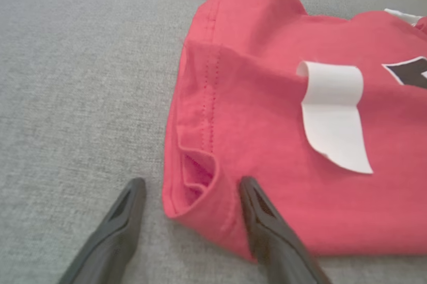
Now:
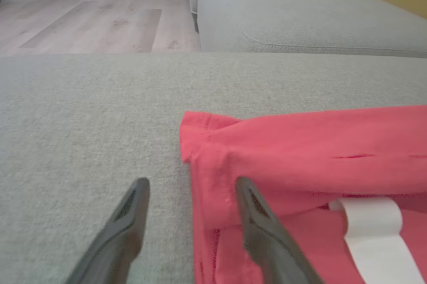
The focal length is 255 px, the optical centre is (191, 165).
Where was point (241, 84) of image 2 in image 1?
hidden
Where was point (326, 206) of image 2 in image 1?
moved
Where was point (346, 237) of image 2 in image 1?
moved
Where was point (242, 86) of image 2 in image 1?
hidden
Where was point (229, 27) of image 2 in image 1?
out of view
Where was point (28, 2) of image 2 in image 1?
out of view
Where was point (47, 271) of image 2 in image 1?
out of view
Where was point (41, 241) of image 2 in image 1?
out of view
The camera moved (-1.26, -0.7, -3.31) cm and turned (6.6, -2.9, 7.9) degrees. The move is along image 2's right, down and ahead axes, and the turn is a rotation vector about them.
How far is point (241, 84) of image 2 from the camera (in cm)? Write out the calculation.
Match in image 1: hidden, so can't triangulate
Estimated depth ≈ 23.5 cm
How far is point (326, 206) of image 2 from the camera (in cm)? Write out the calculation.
Match in image 1: it moved, so can't triangulate
Estimated depth ≈ 11.8 cm
